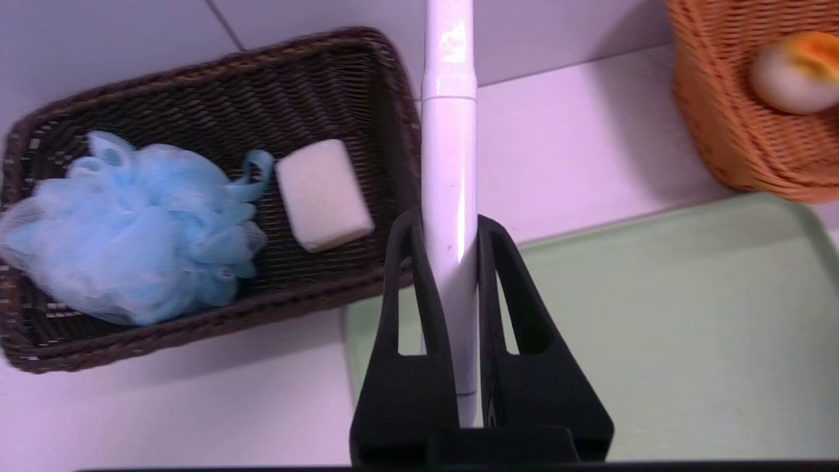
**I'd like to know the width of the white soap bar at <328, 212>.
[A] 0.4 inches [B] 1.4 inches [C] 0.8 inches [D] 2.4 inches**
D

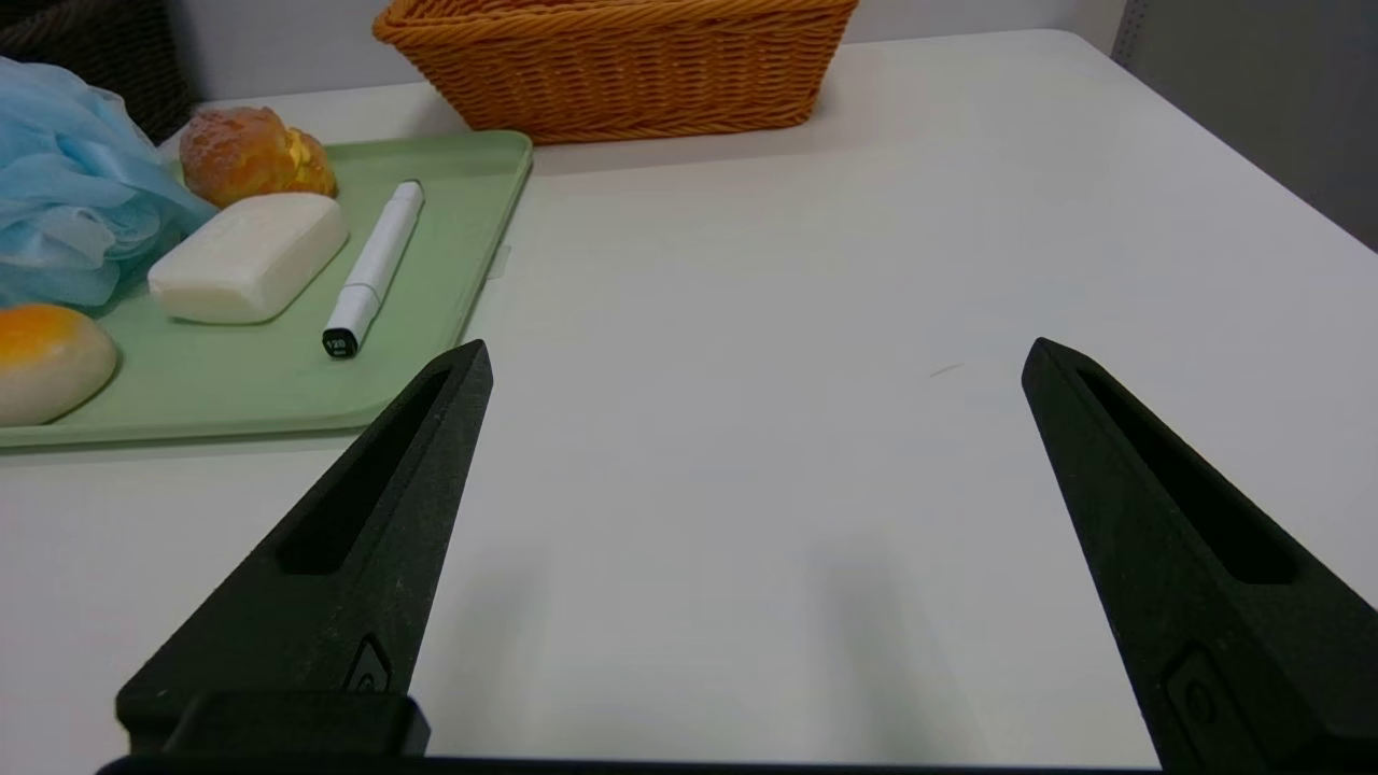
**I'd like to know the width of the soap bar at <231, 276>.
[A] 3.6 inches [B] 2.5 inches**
A

